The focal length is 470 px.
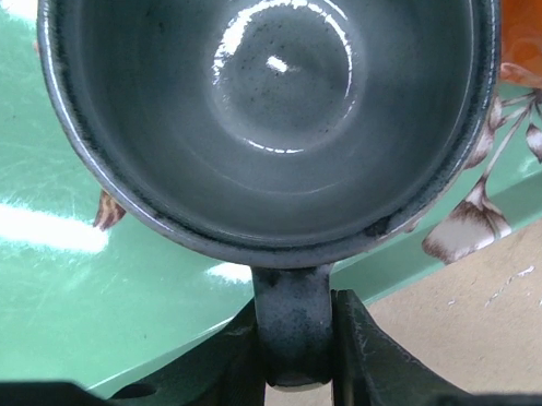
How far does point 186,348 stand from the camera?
18.9 cm

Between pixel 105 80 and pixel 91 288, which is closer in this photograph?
pixel 105 80

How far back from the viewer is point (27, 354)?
0.596 ft

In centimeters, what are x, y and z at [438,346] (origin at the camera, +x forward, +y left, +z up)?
(21.4, -8.1, -6.9)

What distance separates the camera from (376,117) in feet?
0.366

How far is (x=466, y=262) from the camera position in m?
0.206

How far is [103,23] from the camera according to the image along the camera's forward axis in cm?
9.6

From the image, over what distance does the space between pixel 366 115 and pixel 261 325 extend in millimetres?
57

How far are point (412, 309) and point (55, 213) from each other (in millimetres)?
149

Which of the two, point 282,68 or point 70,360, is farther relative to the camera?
point 70,360

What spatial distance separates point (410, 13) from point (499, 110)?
106 millimetres

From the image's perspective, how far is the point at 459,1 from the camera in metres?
0.091

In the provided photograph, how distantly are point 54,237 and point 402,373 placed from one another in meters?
0.136

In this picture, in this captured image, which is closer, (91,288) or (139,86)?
(139,86)

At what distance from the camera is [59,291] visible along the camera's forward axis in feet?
0.584

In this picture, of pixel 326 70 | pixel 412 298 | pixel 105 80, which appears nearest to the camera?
pixel 105 80

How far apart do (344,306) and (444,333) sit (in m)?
0.115

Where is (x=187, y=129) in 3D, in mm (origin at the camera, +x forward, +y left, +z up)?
(111, 18, 17)

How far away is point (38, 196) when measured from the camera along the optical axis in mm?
169

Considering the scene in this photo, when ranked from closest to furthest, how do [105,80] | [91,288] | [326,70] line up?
[105,80], [326,70], [91,288]

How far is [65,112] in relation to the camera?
0.090 m

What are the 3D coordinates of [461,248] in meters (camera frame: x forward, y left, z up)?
(0.182, -0.078, -0.018)

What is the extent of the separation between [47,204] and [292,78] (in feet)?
0.332
